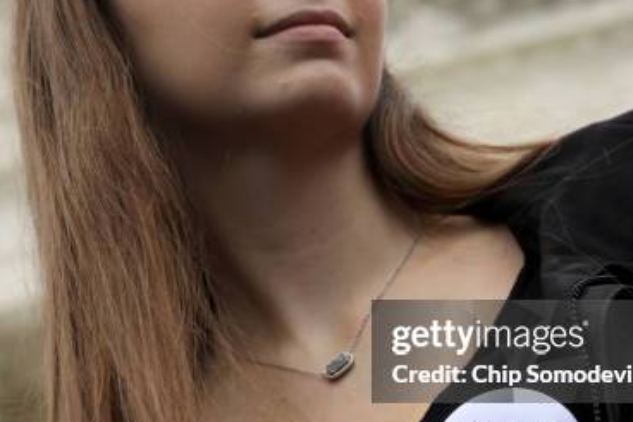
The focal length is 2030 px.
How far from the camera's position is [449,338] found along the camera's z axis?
2398mm

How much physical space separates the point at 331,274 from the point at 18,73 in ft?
1.81

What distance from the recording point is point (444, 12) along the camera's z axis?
91.8 feet

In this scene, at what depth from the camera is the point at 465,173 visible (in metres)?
2.65

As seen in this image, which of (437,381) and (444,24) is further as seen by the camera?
(444,24)

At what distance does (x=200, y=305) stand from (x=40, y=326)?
0.26 m

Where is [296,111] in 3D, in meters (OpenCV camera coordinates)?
(-0.02, -0.12, 2.45)

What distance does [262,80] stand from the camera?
246cm

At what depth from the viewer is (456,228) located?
8.57 feet

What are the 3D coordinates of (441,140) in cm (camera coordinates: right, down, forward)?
(17, -10, 275)

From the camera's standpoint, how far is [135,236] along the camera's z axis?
2630 mm

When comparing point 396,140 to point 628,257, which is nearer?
point 628,257

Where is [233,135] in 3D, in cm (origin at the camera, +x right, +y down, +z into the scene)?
(-10, -10, 255)

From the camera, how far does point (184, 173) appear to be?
2.70 m

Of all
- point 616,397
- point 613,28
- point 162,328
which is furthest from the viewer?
point 613,28

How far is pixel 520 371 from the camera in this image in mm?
2272

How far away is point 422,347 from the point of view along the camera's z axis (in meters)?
2.40

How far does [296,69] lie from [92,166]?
366mm

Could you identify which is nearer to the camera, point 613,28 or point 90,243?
point 90,243

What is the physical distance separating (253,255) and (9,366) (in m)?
26.8

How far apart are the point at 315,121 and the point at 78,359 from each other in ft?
1.41

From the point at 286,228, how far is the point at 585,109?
2485 centimetres

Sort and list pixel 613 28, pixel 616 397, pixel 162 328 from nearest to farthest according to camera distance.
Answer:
pixel 616 397, pixel 162 328, pixel 613 28
